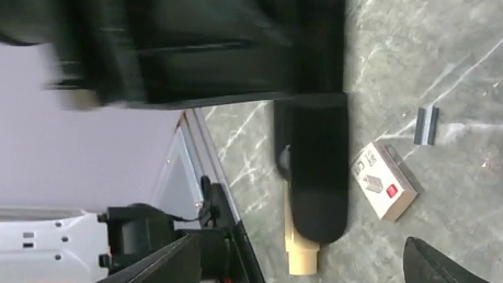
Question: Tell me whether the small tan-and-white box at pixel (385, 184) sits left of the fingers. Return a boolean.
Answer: false

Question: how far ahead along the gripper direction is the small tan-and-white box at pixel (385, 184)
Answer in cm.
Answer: 12.5 centimetres

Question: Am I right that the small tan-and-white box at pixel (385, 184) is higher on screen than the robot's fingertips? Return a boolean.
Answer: true

